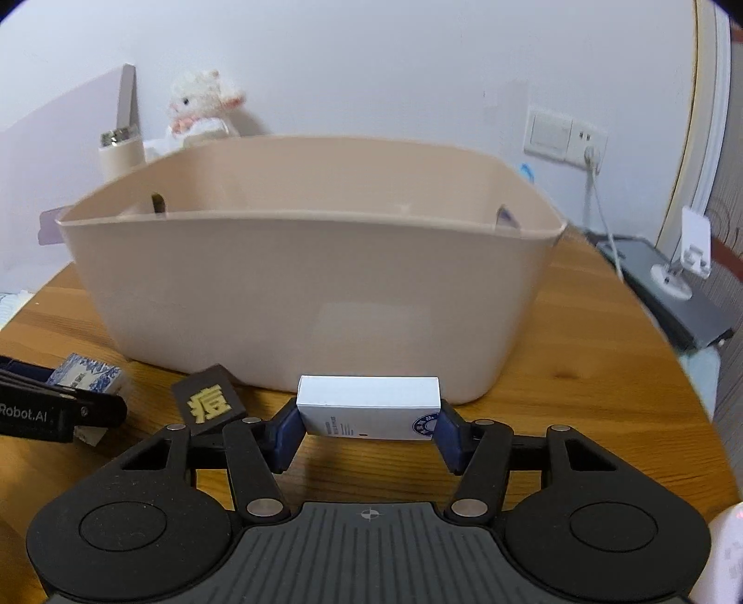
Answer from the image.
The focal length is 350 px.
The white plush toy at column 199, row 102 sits 16.5in from the camera.
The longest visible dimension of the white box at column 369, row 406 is 2.0in.
